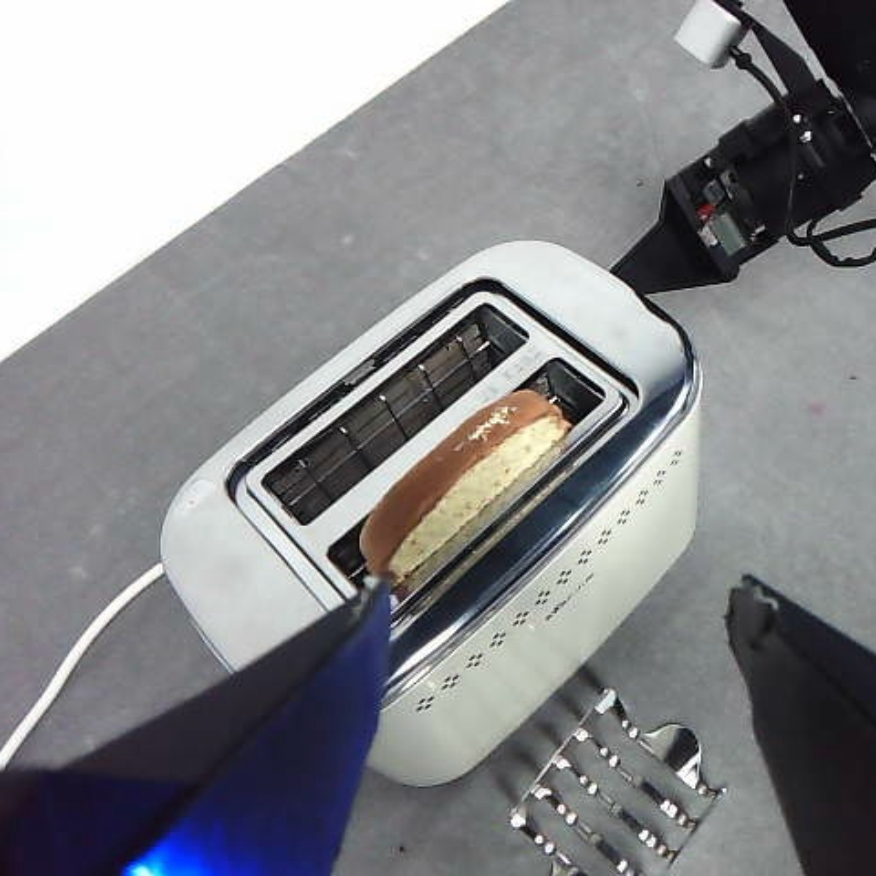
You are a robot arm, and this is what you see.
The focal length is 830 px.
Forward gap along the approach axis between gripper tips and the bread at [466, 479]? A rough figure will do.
Approximately 18 centimetres.

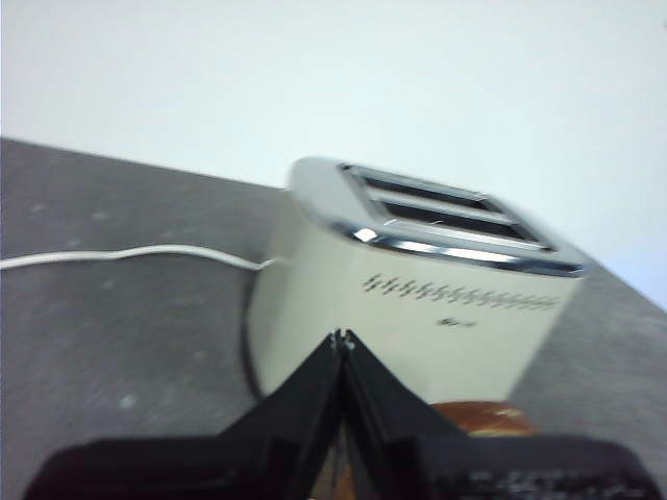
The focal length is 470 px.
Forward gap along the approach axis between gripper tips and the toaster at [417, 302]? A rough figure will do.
Approximately 18 centimetres.

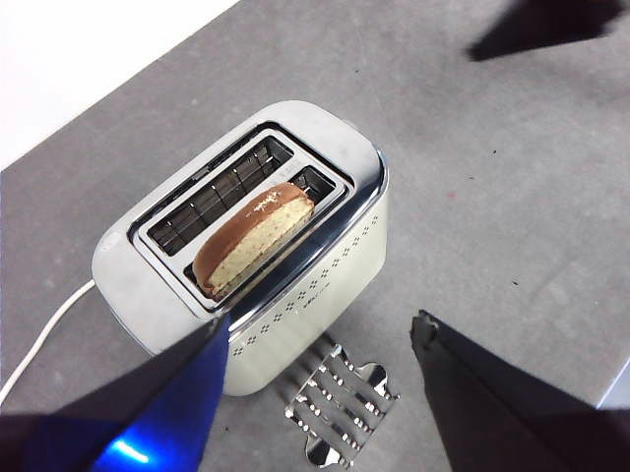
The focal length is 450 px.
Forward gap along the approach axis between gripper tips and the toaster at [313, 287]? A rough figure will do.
Approximately 22 centimetres.

